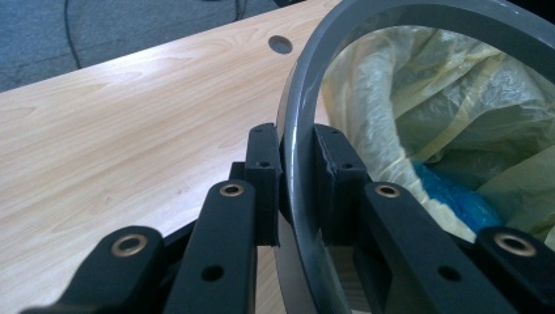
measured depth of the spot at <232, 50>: 51 centimeters
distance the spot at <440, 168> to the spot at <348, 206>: 30 centimeters
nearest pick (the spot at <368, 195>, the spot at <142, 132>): the spot at <368, 195>
